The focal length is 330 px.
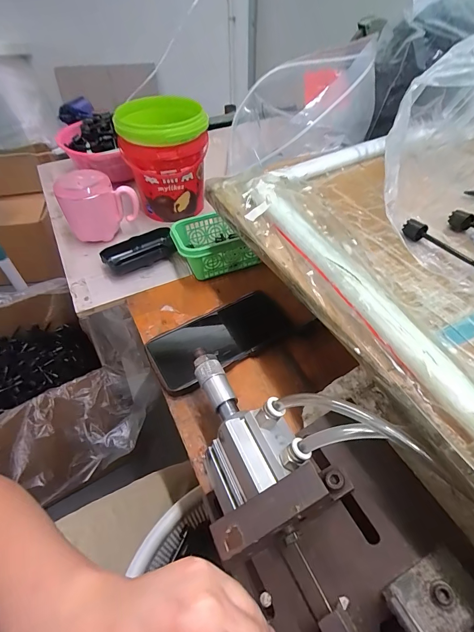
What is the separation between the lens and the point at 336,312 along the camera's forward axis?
240 millimetres

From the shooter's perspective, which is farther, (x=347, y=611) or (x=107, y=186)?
(x=107, y=186)

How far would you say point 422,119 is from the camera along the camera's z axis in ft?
1.25

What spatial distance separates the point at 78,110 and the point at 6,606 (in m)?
0.86

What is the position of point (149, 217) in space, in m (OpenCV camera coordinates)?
(-0.152, -0.170, 0.579)

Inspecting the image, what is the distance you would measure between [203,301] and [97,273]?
168 mm

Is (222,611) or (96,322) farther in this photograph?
(96,322)

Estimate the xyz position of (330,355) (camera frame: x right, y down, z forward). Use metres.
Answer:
(0.107, 0.045, 0.382)

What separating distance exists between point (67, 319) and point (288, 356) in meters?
0.71

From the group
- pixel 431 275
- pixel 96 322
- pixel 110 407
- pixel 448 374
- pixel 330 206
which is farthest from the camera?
pixel 96 322

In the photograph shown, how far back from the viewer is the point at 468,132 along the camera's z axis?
1.268 ft

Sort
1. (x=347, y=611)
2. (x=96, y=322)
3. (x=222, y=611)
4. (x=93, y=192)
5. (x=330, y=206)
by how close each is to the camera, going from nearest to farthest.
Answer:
(x=222, y=611) < (x=347, y=611) < (x=330, y=206) < (x=93, y=192) < (x=96, y=322)

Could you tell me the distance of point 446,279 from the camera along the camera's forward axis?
26.3cm

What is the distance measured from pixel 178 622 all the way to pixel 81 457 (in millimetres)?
628

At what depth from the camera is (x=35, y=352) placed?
2.675 ft

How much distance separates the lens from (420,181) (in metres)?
0.34

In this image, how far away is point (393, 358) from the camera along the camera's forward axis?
0.684 ft

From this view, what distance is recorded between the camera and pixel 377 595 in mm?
210

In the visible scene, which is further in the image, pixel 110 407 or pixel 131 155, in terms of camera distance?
pixel 110 407

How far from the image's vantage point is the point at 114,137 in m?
0.61

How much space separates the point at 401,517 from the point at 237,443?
125 millimetres

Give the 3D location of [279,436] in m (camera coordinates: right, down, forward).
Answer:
(0.029, 0.083, 0.232)

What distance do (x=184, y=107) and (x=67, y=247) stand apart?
29.7 centimetres
